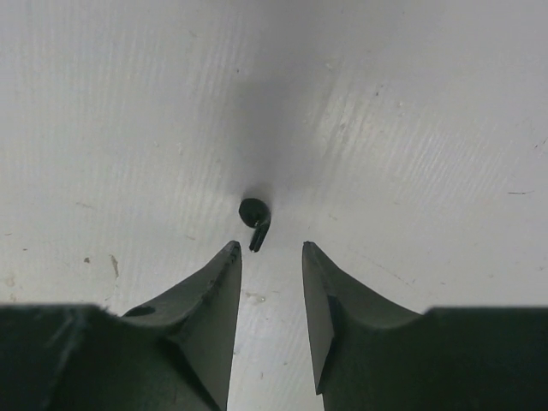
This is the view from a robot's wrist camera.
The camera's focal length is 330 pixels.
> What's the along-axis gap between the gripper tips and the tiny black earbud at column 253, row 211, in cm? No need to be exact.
3
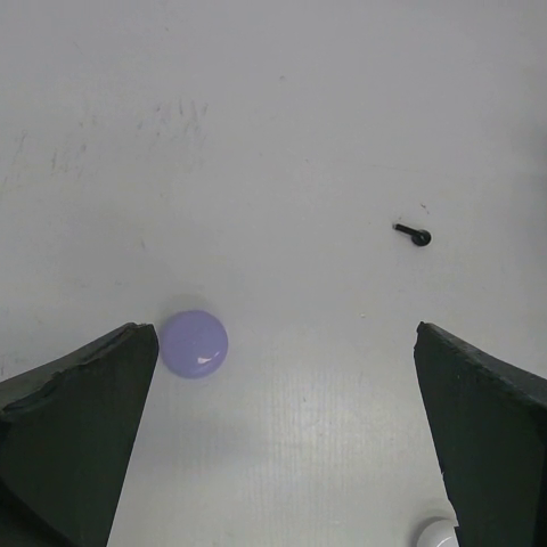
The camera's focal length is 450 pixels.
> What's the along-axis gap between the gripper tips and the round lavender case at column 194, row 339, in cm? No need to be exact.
9
